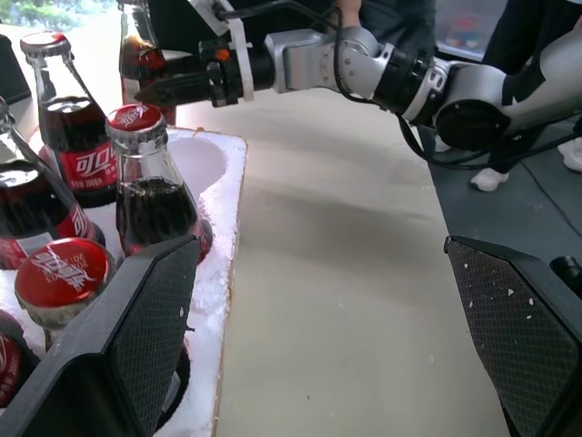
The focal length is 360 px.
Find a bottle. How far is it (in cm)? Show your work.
Location: (71, 118)
Edge pixels: (49, 31), (93, 206)
Apparent span = √((93 - 49)² + (206 - 31)²) = 180 px
True span ≈ 11.1 cm
Distance from the camera = focal length · true span / apparent span = 360 · 11.1 / 180 = 22.2 cm
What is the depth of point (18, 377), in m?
0.153
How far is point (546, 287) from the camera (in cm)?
6.8
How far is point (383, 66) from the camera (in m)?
0.335
